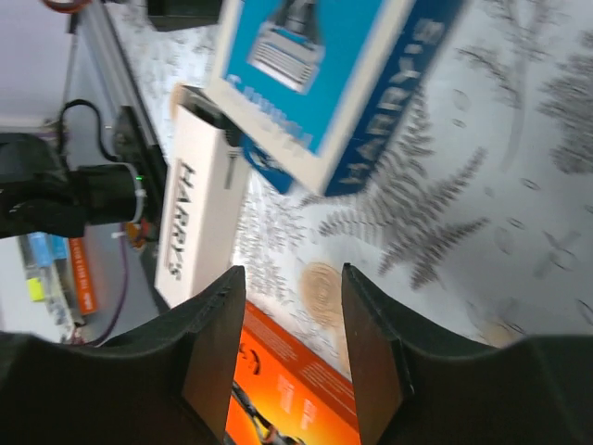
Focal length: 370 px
[INFO] the white box at (208, 171) left-right offset from the fingertips: left by 56 mm
[INFO] end effector to the white box at (208, 171) axial: 96 mm
[INFO] the blue-and-white box at (316, 78) forward distance from tips along the approach axis: 70 mm
